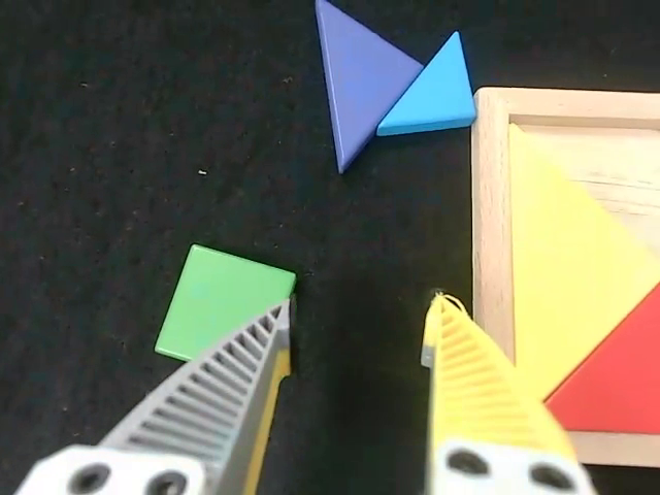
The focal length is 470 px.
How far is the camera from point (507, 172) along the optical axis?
6.22 inches

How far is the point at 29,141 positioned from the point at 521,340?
0.597 ft

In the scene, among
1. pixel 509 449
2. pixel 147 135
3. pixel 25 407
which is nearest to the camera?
pixel 509 449

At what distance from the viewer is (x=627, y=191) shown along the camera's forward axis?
16.2cm

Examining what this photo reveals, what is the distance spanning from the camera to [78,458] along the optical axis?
0.237 ft

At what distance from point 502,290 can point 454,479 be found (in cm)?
9.2

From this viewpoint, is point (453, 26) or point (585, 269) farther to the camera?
point (453, 26)

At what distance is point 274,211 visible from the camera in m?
0.163

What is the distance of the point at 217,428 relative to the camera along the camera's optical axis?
0.085 m

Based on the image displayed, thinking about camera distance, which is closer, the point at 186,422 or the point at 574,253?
the point at 186,422

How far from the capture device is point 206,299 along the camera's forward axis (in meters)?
0.148

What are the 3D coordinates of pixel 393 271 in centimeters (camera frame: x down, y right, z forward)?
(1.0, 2.5, 15.8)

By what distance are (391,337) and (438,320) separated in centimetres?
3.6

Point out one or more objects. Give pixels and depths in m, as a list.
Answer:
- green square (222, 301): 0.147 m

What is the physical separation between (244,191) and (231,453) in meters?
0.100

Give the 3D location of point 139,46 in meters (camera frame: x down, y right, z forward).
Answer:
(-0.073, -0.067, 0.177)

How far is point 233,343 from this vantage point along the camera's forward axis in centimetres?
10.8

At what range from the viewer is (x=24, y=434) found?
14.7cm
